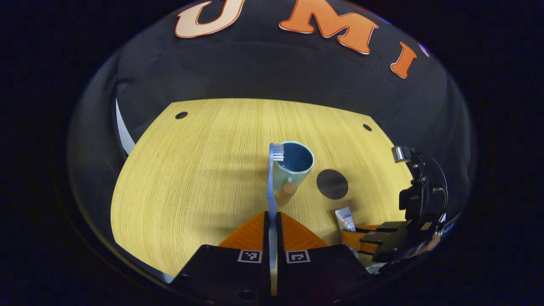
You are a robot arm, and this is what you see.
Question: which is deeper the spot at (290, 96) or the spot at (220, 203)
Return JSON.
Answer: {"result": "spot at (290, 96)"}

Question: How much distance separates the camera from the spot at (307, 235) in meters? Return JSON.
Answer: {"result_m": 0.087}

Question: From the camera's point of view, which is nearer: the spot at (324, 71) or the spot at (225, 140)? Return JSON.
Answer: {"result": "spot at (225, 140)"}

